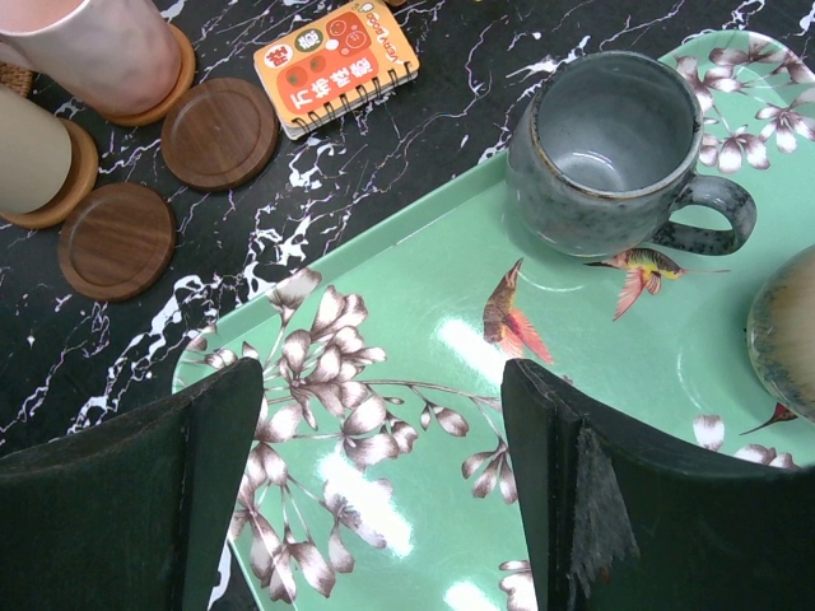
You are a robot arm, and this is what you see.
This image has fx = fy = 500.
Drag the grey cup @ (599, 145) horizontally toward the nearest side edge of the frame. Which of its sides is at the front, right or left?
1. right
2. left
1
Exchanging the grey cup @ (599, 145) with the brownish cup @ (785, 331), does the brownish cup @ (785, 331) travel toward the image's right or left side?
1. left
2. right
1
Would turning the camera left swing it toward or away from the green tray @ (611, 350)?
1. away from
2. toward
1
